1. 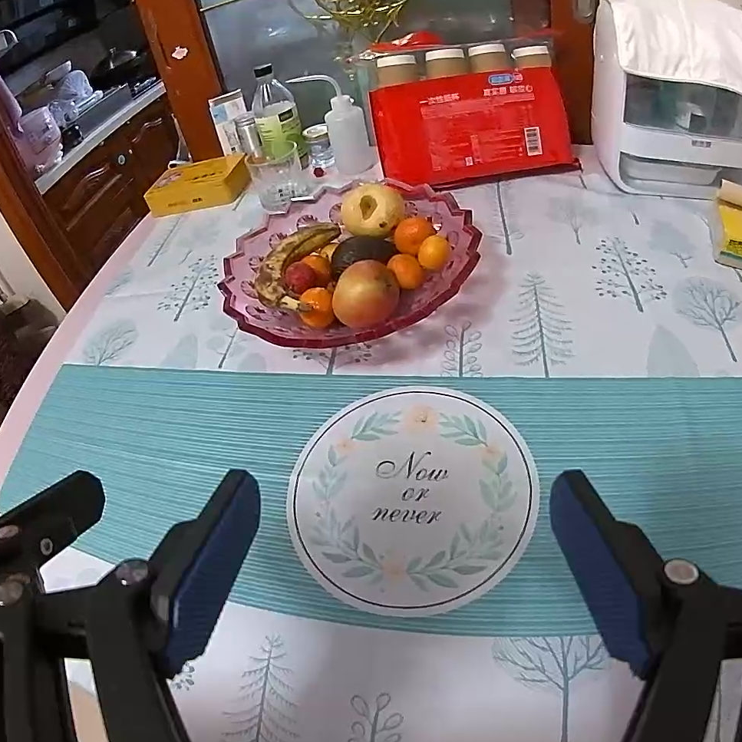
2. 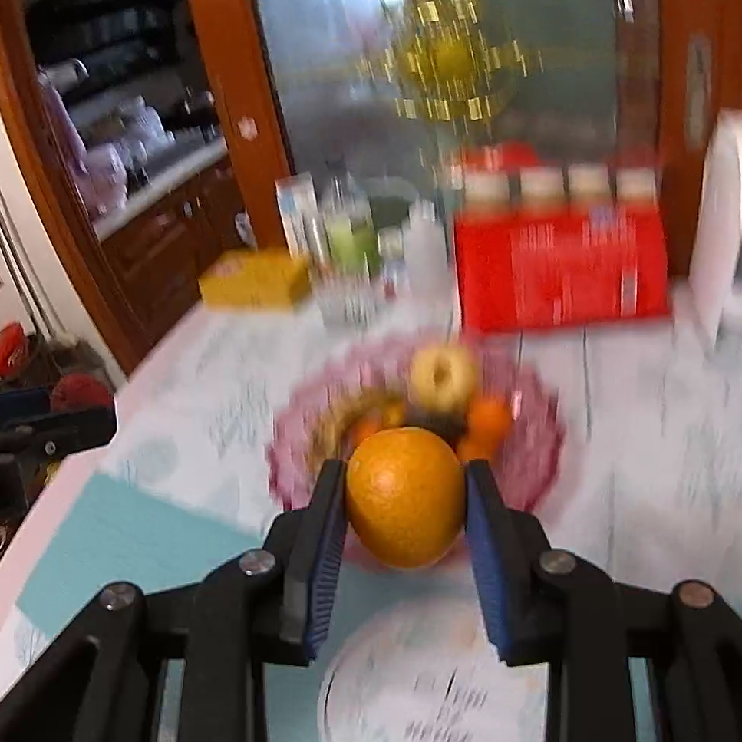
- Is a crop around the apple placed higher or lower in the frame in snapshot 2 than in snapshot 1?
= lower
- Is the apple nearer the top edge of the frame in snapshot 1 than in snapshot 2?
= yes
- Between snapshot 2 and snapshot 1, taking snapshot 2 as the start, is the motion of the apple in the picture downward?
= no
